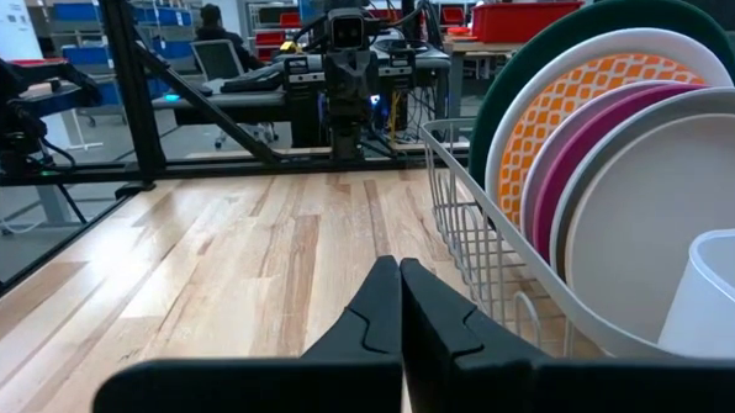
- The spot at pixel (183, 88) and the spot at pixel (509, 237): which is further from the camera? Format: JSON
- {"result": "spot at pixel (183, 88)"}
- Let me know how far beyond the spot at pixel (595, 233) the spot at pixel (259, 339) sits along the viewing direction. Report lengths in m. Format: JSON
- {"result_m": 0.073}
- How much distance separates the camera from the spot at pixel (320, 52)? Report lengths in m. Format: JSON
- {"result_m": 0.592}
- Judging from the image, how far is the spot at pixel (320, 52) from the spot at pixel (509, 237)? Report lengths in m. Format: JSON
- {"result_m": 0.469}
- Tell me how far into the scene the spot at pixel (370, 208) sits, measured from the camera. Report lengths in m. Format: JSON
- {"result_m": 0.614}
